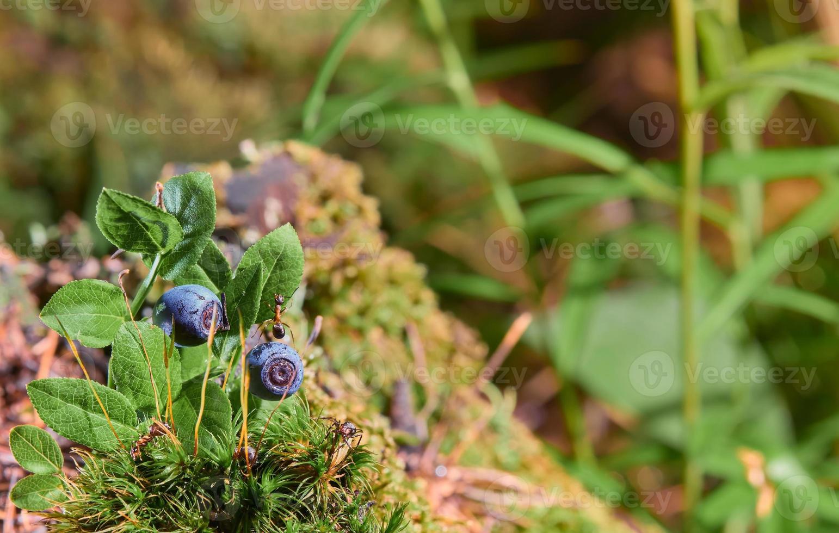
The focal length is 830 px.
[INFO] measured depth of the ripe blueberry @ (189, 314) (cm): 9
[INFO] the green leaf @ (84, 411) observed depth (cm): 9
[INFO] the thin yellow stalk @ (142, 345) depth estimate (cm): 9
[INFO] distance camera to the berry stem @ (145, 286) (cm): 9
[INFO] closer to camera (the point at (196, 407) vs the blurred green grass blade @ (526, 131)): point at (196, 407)
[INFO] the point at (171, 302) depth value (cm): 9
[INFO] camera-to-point at (252, 371) distance (cm): 9
[INFO] real distance the thin yellow stalk @ (142, 345) to the blurred green grass blade @ (526, 131) (cm): 10
